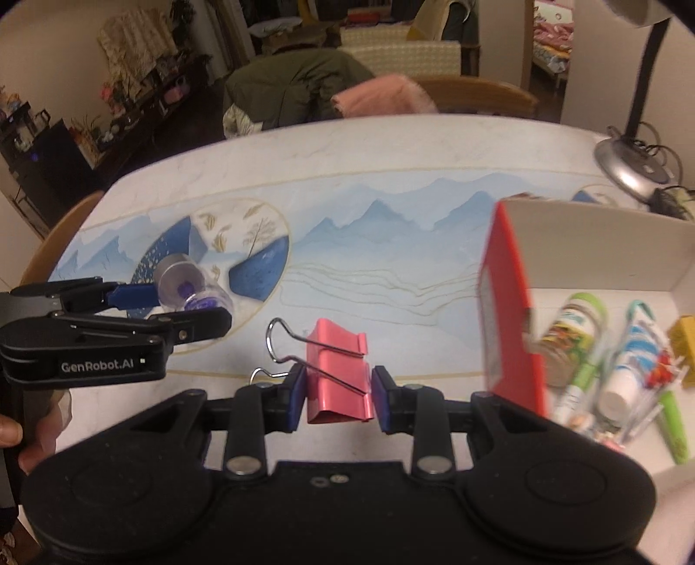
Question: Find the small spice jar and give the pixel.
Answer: (569, 330)

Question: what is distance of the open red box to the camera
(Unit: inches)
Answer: Approx. 8.1 inches

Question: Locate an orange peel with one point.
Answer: No orange peel in view

